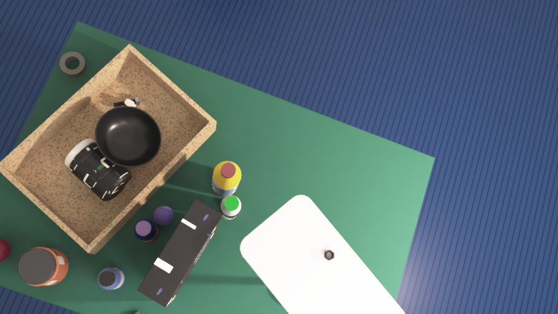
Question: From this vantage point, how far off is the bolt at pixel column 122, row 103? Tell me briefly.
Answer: The bolt at pixel column 122, row 103 sits about 1.218 m away.

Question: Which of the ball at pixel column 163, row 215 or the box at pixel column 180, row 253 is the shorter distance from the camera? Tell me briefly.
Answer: Looks like the box.

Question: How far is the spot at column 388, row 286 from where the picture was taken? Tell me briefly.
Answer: It's 1.233 m away.

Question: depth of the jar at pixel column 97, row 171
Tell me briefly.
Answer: 1.110 m.

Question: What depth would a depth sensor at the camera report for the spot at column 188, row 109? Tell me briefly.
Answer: It's roughly 1.230 m from the lens.

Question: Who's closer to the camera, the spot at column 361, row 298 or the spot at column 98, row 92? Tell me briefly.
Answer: The spot at column 361, row 298, I think.

